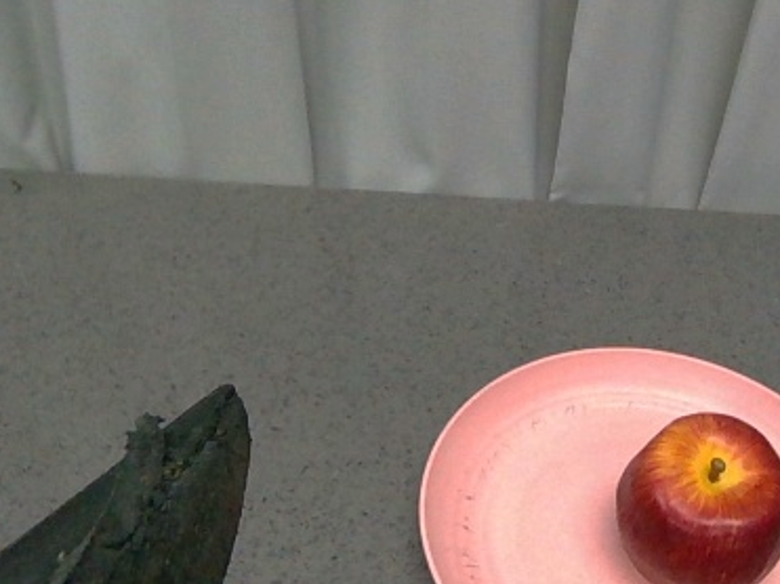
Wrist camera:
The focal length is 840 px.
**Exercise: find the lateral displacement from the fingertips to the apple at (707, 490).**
75 mm to the right

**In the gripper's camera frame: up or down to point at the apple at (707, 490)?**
down

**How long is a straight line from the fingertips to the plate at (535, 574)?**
326 mm

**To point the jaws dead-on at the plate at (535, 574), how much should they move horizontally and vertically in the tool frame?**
2 mm to the right; 263 mm down

